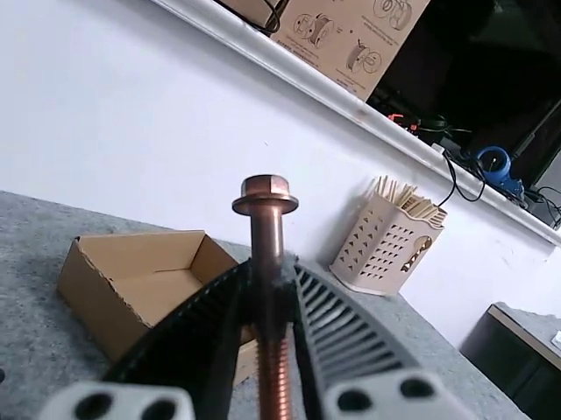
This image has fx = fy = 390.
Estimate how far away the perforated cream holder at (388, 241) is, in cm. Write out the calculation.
True span ≈ 15.1 cm
Opposite edges: (361, 291), (406, 212)
Span in the image = sqrt((406 - 361)^2 + (291 - 212)^2) = 91 px
Depth = focal length * true span / span in the image = 390 * 15.1 / 91 = 64.7 cm
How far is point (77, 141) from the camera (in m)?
0.419
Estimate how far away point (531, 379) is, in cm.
104.1
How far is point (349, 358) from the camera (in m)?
0.085
